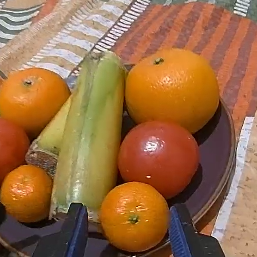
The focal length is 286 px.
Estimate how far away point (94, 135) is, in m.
0.160
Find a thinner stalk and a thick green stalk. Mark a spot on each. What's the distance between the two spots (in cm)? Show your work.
Thinner stalk: at (53, 133), depth: about 18.9 cm
Thick green stalk: at (93, 133), depth: about 16.0 cm
Offset in the image plane: about 3.0 cm
Depth offset = 18.9 - 16.0 = 2.9 cm
Distance = sqrt(offset in the image plane^2 + depth offset^2) = sqrt(3.0^2 + 2.9^2) = 4.2 cm
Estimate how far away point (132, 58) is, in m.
0.285
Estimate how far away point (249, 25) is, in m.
0.295
